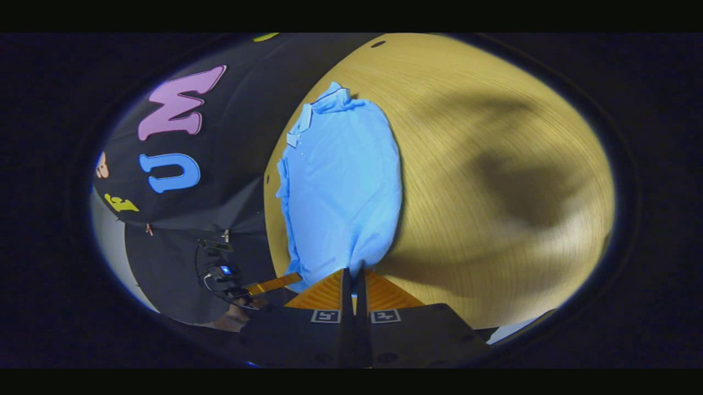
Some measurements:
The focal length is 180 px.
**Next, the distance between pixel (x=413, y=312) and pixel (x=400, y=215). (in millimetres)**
About 122 mm, straight-line.

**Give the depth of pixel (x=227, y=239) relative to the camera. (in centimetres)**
82.2 cm.

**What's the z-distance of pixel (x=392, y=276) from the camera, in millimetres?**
That's 179 mm.

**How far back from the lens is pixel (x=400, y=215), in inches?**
That's 7.0 in.

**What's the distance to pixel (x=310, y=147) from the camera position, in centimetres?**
Maybe 35.9 cm.

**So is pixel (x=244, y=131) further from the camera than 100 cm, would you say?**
No.

